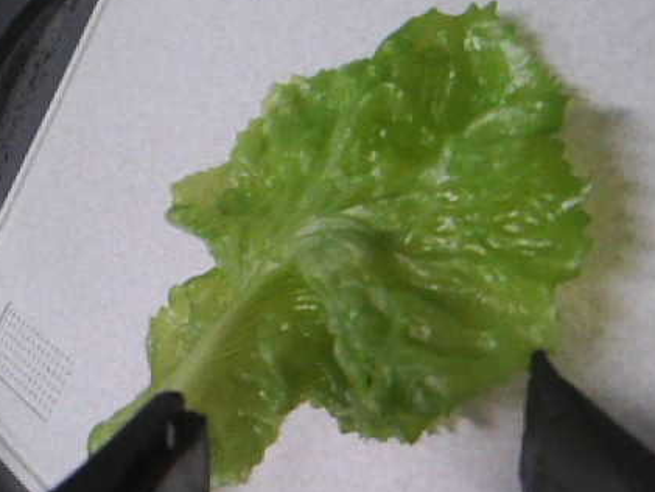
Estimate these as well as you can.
sideways and up-down TCP shift to the lettuce at pixel 392,220 ... Right: 0.3 inches; up: 0.4 inches.
forward gap from fingertips along the tool axis to the lettuce at pixel 392,220 ... 2.8 inches.
